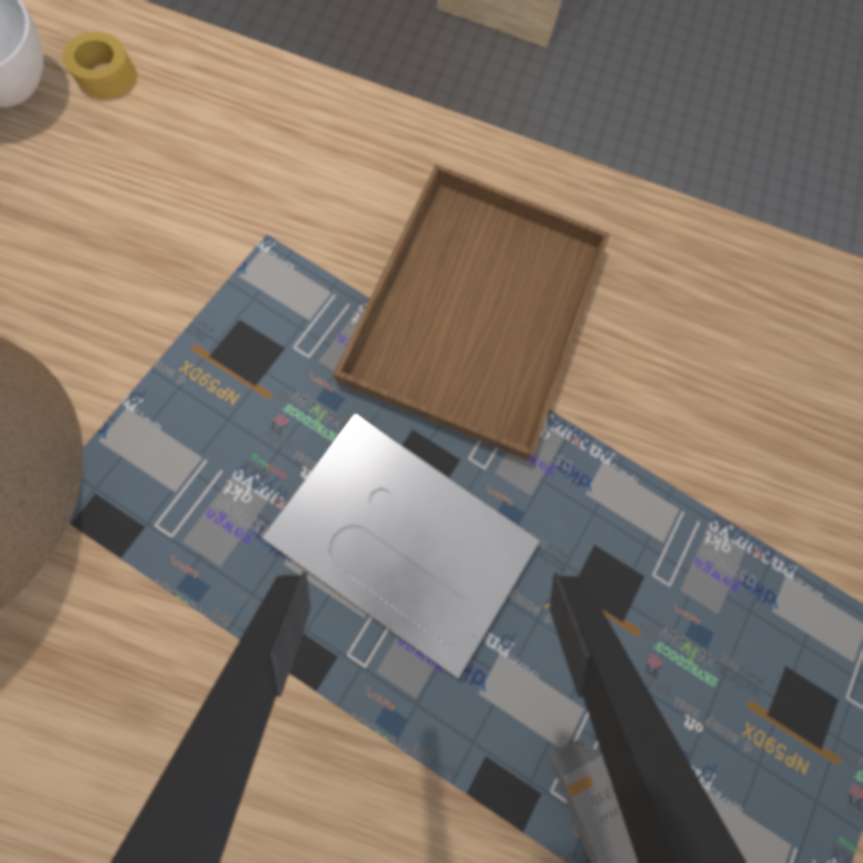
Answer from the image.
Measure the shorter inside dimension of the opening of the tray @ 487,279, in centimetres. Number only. 15.3
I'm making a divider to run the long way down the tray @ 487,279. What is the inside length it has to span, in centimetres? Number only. 19.9
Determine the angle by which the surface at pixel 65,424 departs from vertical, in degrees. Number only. 1
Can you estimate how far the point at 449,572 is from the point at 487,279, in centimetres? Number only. 24.0
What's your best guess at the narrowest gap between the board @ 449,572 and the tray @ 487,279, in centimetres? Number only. 2.1
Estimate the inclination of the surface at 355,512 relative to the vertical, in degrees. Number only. 90
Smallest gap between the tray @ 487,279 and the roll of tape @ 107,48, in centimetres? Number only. 27.9
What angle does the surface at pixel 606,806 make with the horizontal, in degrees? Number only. 0
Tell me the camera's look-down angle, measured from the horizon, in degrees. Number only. 76
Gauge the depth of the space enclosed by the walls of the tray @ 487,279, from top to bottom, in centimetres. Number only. 1.6
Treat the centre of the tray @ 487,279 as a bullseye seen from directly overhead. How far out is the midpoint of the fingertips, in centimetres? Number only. 20.8
